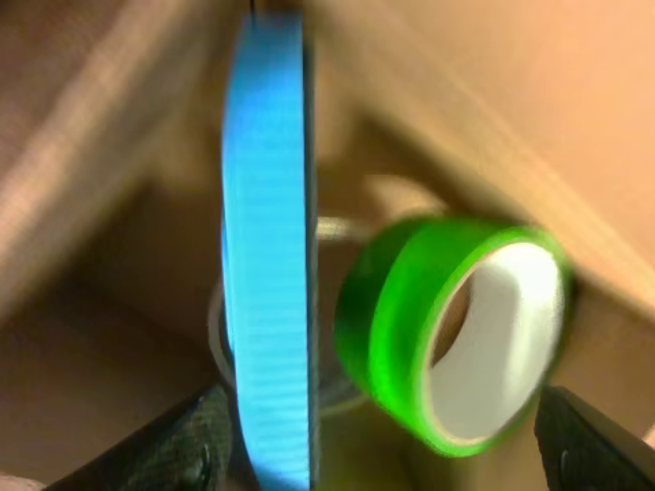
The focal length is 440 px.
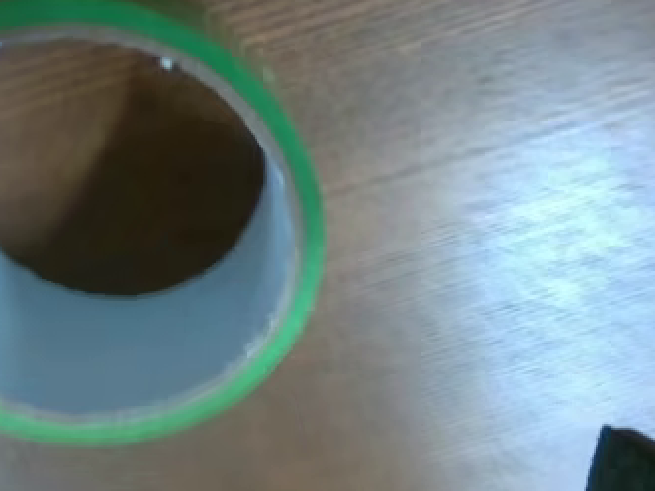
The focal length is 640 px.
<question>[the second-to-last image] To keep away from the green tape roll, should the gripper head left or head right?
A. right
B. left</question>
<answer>B.</answer>
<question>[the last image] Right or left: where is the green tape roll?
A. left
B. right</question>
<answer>A.</answer>
